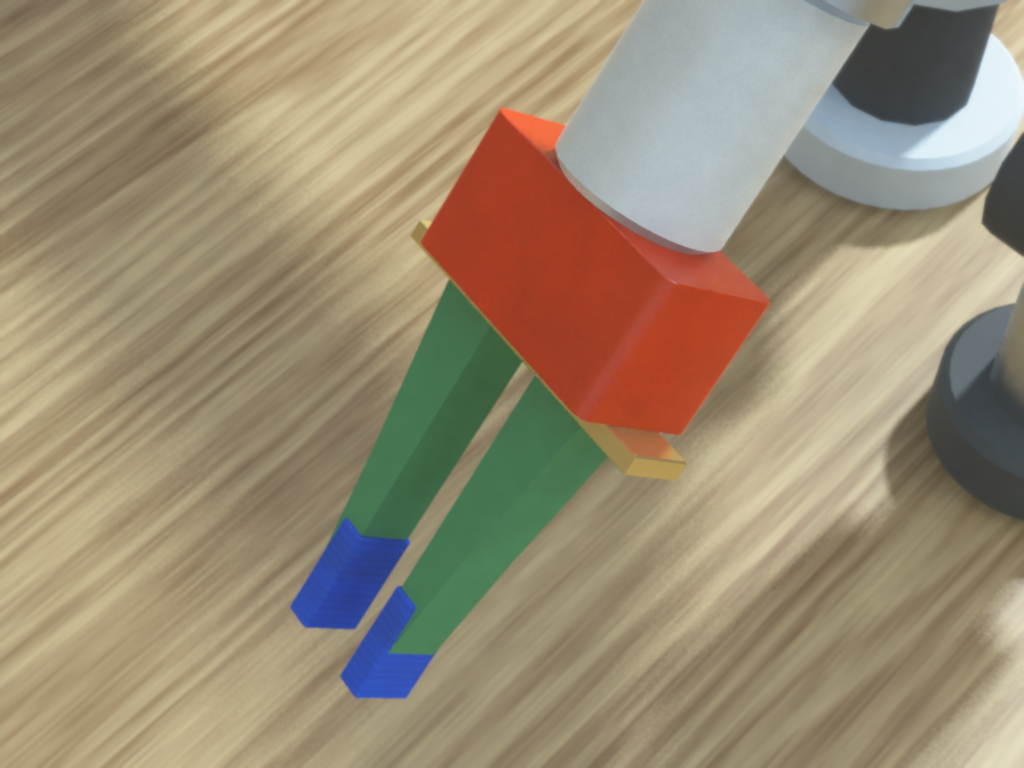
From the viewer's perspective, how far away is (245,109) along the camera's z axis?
43.87 inches

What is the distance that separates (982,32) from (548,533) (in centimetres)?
31.2

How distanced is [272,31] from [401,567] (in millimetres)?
325

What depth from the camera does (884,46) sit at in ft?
3.470

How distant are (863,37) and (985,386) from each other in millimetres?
181

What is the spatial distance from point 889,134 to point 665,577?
25.8cm

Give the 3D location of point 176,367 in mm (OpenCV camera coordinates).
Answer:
(-147, -7, 1013)

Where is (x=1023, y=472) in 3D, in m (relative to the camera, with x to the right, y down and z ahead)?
(0.214, 0.037, 0.968)

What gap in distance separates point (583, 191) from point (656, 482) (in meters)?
0.450

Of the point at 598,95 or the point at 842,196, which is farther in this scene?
the point at 842,196

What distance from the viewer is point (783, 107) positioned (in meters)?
0.541

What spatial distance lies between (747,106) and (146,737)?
459mm

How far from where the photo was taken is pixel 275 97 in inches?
44.12

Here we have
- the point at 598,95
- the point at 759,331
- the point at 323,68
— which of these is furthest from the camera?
the point at 323,68

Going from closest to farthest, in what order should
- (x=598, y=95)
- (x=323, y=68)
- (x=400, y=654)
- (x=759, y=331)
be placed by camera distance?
1. (x=598, y=95)
2. (x=400, y=654)
3. (x=759, y=331)
4. (x=323, y=68)

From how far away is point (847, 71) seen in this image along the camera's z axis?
3.564ft

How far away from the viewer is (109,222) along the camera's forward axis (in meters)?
1.063

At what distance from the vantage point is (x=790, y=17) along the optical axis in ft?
1.732

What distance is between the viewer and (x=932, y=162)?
3.532 feet

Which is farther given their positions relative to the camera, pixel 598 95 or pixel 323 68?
pixel 323 68

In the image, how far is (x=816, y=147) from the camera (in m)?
1.089

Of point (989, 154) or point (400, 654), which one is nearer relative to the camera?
point (400, 654)

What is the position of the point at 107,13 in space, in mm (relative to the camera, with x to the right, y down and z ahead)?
(-201, -184, 1149)
